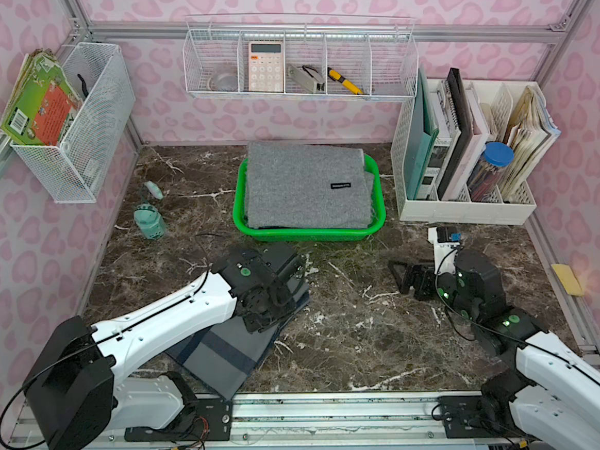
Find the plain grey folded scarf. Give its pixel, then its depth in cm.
(288, 184), 97.5 cm
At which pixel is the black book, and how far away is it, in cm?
(453, 81), 94.0 cm
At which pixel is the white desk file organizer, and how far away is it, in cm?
(460, 149), 86.6 cm
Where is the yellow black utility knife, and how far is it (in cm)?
(348, 84), 99.3 cm
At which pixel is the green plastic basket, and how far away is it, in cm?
(370, 164), 105.4 cm
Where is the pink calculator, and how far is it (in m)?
(265, 58), 0.963 m
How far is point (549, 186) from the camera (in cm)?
107.9
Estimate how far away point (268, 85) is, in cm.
97.5
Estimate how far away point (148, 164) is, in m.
1.188
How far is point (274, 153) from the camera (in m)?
0.996
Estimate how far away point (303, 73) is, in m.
1.024
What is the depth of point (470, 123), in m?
0.835
